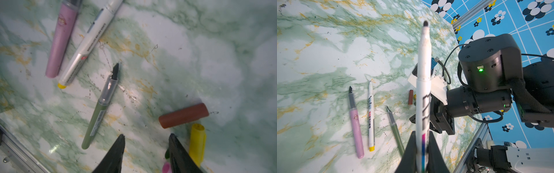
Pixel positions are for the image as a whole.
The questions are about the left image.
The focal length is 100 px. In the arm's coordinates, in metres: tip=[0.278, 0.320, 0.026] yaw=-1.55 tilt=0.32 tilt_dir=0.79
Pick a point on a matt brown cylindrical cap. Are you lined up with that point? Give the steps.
Matt brown cylindrical cap: pixel (183, 115)
Going straight down, the gripper lands at: (148, 128)
Gap right in the picture ≈ 0.034 m
Gap up in the picture ≈ 0.024 m
Picture right, in the arm's axes = (cos(yaw), sin(yaw)) = (cos(-1.55), sin(-1.55)) = (0.021, -1.000)
Picture up, in the arm's axes = (-sin(yaw), cos(yaw)) = (1.000, 0.021)
Move = gap right · picture right + gap up · picture up = 0.034 · (0.021, -1.000) + 0.024 · (1.000, 0.021) = (0.025, -0.033) m
Goal = tip + move = (0.278, 0.320) + (0.025, -0.033) = (0.303, 0.287) m
Distance to move = √(0.025² + (-0.033)²) = 0.041 m
Lined up (within 0.02 m)? 0.041 ≥ 0.02, so no
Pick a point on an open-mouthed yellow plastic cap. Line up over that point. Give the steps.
Open-mouthed yellow plastic cap: pixel (197, 143)
Going straight down, the gripper lands at: (148, 128)
Gap right in the picture ≈ 0.047 m
Gap up in the picture ≈ 0.000 m
Picture right, in the arm's axes = (cos(yaw), sin(yaw)) = (cos(-1.55), sin(-1.55)) = (0.021, -1.000)
Picture up, in the arm's axes = (-sin(yaw), cos(yaw)) = (1.000, 0.021)
Move = gap right · picture right + gap up · picture up = 0.047 · (0.021, -1.000) + 0.000 · (1.000, 0.021) = (0.001, -0.047) m
Goal = tip + move = (0.278, 0.320) + (0.001, -0.047) = (0.279, 0.273) m
Distance to move = √(0.001² + (-0.047)²) = 0.047 m
Lined up before the move (within 0.02 m)? 0.047 ≥ 0.02, so no
